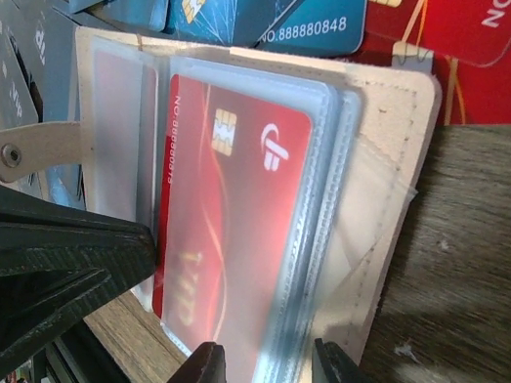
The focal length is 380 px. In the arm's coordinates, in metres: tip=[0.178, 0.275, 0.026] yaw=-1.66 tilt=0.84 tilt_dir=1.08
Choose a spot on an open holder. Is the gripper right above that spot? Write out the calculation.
Open holder: pixel (396, 119)
Where the gripper would land: (284, 356)
Gap right in the image: about 0.027 m
Gap up in the image: about 0.058 m
Image right, in the arm's axes = (cos(yaw), sin(yaw)) = (cos(-1.66), sin(-1.66)) = (-0.089, -0.996)
Image up, in the arm's axes = (-sin(yaw), cos(yaw)) = (0.996, -0.089)
Move = gap right * image right + gap up * image up = 0.027 * (-0.089, -0.996) + 0.058 * (0.996, -0.089) = (0.055, -0.032) m
Goal = tip + move = (0.178, 0.275) + (0.055, -0.032) = (0.233, 0.243) m
Distance to move = sqrt(0.055^2 + (-0.032)^2) = 0.064 m
Lined up (within 0.02 m)? 0.064 >= 0.02, so no
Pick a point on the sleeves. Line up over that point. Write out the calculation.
Sleeves: pixel (337, 188)
Where the gripper would land: (284, 356)
Gap right in the image: about 0.015 m
Gap up in the image: about 0.045 m
Image right, in the arm's axes = (cos(yaw), sin(yaw)) = (cos(-1.66), sin(-1.66)) = (-0.089, -0.996)
Image up, in the arm's axes = (-sin(yaw), cos(yaw)) = (0.996, -0.089)
Move = gap right * image right + gap up * image up = 0.015 * (-0.089, -0.996) + 0.045 * (0.996, -0.089) = (0.043, -0.019) m
Goal = tip + move = (0.178, 0.275) + (0.043, -0.019) = (0.221, 0.256) m
Distance to move = sqrt(0.043^2 + (-0.019)^2) = 0.047 m
Already lined up (within 0.02 m)? 0.047 >= 0.02, so no
